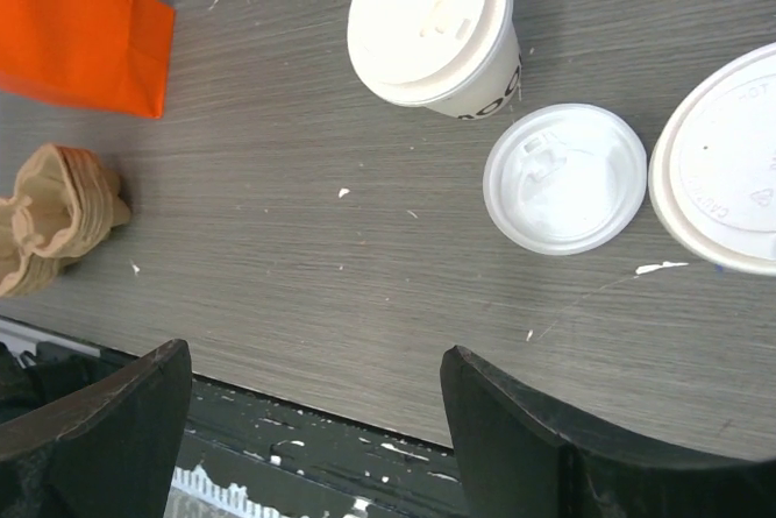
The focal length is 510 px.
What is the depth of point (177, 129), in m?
0.524
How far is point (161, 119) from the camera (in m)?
0.536
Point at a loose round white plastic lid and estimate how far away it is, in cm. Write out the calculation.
Location: (564, 177)
Edge pixels: (564, 104), (564, 255)
Apparent size = 255 - 104 = 151 px
Real size ≈ 9.2 cm
Depth = focal length · real size / apparent size = 510 · 9.2 / 151 = 31.1 cm
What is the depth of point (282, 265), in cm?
46.2
